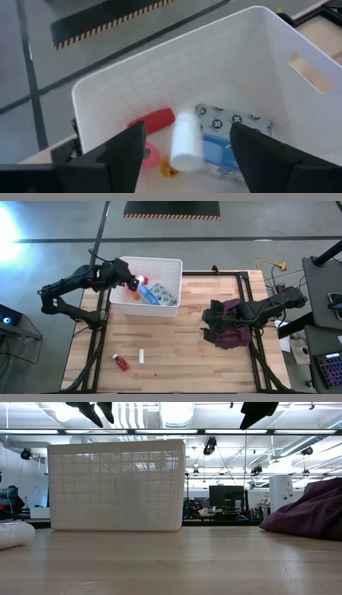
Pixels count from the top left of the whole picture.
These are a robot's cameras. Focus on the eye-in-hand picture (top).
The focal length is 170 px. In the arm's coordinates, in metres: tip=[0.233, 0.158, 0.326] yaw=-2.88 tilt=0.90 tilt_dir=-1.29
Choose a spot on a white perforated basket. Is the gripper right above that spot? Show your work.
White perforated basket: at (213, 64)
Going straight down, the gripper lands at: (182, 182)
Offset right in the picture ≈ 0.080 m
Offset up in the picture ≈ 0.235 m
Picture right, in the arm's axes = (cos(yaw), sin(yaw)) = (cos(-2.88), sin(-2.88)) = (-0.966, -0.259)
Picture up, in the arm's axes = (-sin(yaw), cos(yaw)) = (0.259, -0.966)
Move = offset right × picture right + offset up × picture up = 0.080 × (-0.966, -0.259) + 0.235 × (0.259, -0.966) = (-0.016, -0.248) m
New position = tip + move = (0.233, 0.158) + (-0.016, -0.248) = (0.217, -0.090) m
Length of the move = √((-0.016)² + (-0.248)²) = 0.249 m
Lined up (within 0.02 m)? 0.249 ≥ 0.02, so no
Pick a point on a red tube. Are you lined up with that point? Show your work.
Red tube: at (155, 121)
Going straight down, the gripper lands at: (182, 182)
Offset right in the picture ≈ -0.061 m
Offset up in the picture ≈ 0.131 m
Picture right, in the arm's axes = (cos(yaw), sin(yaw)) = (cos(-2.88), sin(-2.88)) = (-0.966, -0.259)
Picture up, in the arm's axes = (-sin(yaw), cos(yaw)) = (0.259, -0.966)
Move = offset right × picture right + offset up × picture up = -0.061 × (-0.966, -0.259) + 0.131 × (0.259, -0.966) = (0.093, -0.111) m
New position = tip + move = (0.233, 0.158) + (0.093, -0.111) = (0.326, 0.047) m
Length of the move = √(0.093² + (-0.111)²) = 0.145 m
Lined up (within 0.02 m)? 0.145 ≥ 0.02, so no
